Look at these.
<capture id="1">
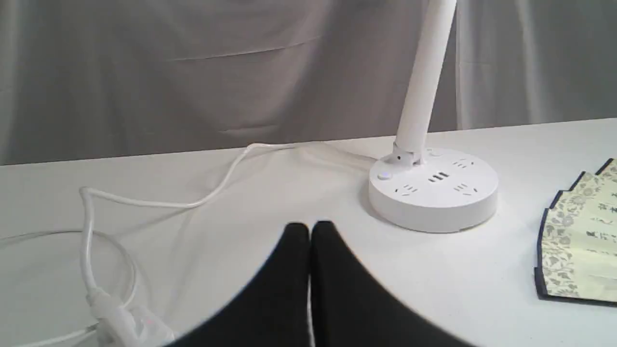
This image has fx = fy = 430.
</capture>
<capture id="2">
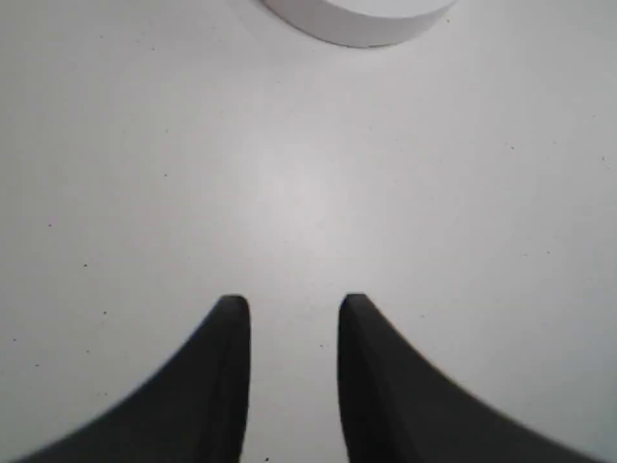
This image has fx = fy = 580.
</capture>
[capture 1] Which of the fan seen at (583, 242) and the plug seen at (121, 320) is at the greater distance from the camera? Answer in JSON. {"value": "fan"}
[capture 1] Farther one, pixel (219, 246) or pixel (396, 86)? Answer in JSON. {"value": "pixel (396, 86)"}
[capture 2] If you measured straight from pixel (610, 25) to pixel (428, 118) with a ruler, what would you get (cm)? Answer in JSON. {"value_cm": 14.9}
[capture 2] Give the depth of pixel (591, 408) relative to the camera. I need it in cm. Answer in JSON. {"value_cm": 31.9}
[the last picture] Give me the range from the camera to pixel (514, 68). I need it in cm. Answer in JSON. {"value_cm": 34.1}
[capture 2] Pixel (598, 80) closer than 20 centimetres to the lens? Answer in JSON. {"value": false}
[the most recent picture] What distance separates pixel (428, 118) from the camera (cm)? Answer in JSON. {"value_cm": 31.8}
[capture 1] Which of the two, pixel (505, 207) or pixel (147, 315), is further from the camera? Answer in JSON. {"value": "pixel (505, 207)"}
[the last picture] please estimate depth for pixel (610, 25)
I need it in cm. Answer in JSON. {"value_cm": 36.7}
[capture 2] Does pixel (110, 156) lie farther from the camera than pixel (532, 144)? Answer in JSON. {"value": false}
